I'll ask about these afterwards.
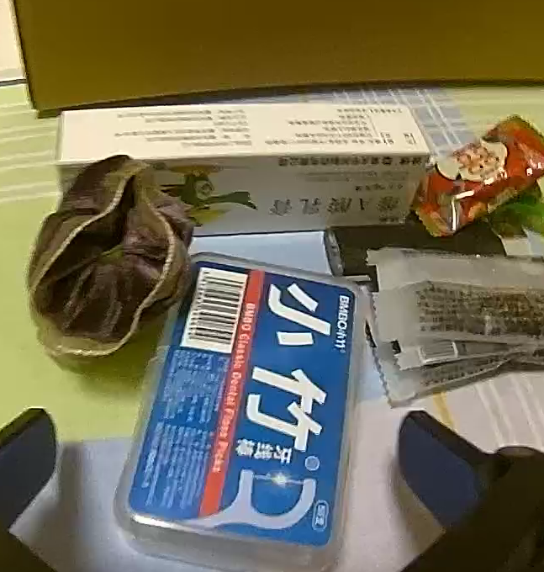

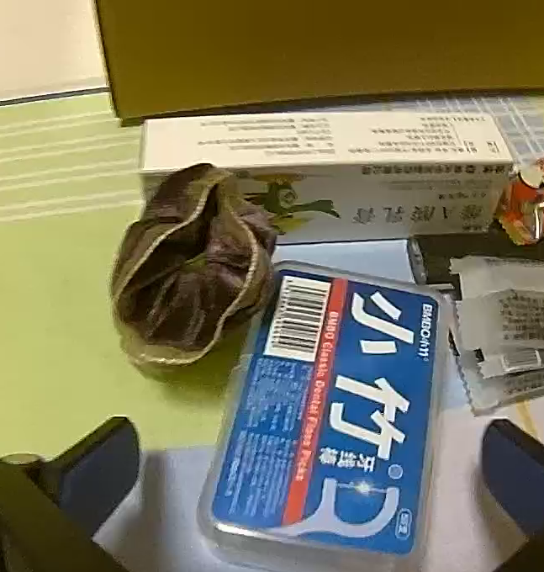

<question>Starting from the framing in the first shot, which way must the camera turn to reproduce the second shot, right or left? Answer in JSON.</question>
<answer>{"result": "left"}</answer>
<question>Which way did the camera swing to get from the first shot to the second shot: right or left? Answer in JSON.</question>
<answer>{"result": "left"}</answer>
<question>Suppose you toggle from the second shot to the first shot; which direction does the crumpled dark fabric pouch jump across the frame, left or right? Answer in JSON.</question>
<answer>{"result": "left"}</answer>
